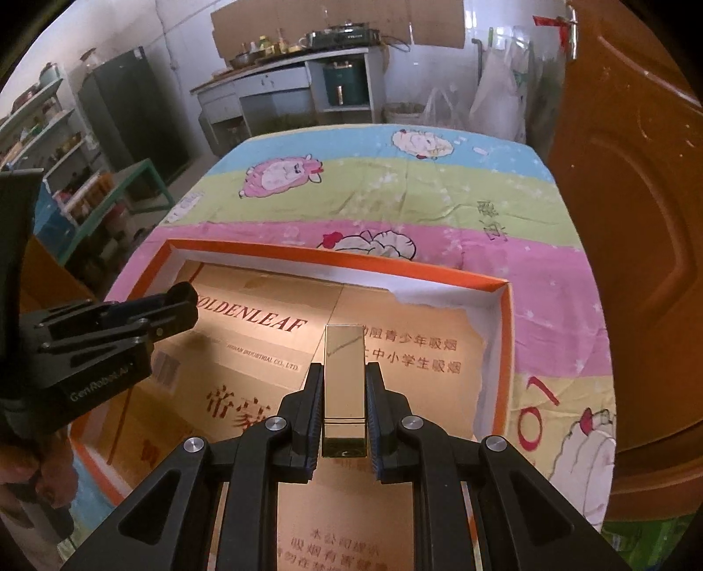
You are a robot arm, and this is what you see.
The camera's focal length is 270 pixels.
Tell me how far into the scene pixel 371,530 sits, measured from the camera.
(1) 10.6 centimetres
(2) 18.9 centimetres
Answer: (1) 10.6 centimetres
distance from camera to pixel 146,206?
(1) 348.8 centimetres
(2) 176.7 centimetres
(3) 89.5 centimetres
(4) 45.3 centimetres
Answer: (2) 176.7 centimetres
How far apart are pixel 204,306 and pixel 527,131 in real space, point to point?
(1) 149.3 centimetres
(2) 269.8 centimetres
(3) 487.7 centimetres
(4) 881.5 centimetres
Answer: (1) 149.3 centimetres
farther from camera: pixel 400,209 or pixel 204,306?
(1) pixel 400,209
(2) pixel 204,306
Answer: (1) pixel 400,209
Do you think pixel 299,126 or pixel 345,253 is closer to the camera?
(1) pixel 345,253
(2) pixel 299,126
Answer: (1) pixel 345,253
Find the real distance, not the image one, between pixel 400,209 and pixel 146,206.
(1) 244.6 centimetres
(2) 1102.4 centimetres
(3) 404.1 centimetres
(4) 667.4 centimetres
Answer: (1) 244.6 centimetres
Please determine how far apart pixel 299,126 and pixel 371,530 are.
(1) 119.9 centimetres
(2) 191.8 centimetres
Answer: (2) 191.8 centimetres
